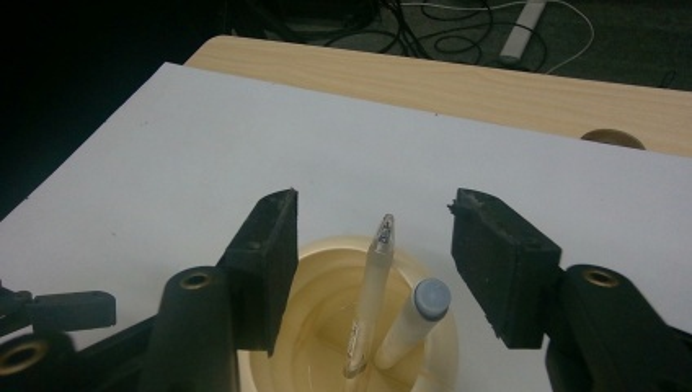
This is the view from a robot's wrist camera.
range to the spot at (113, 173) (mm)	397
range to the translucent pen @ (371, 298) (mm)	159
range to the spot at (340, 245) (mm)	174
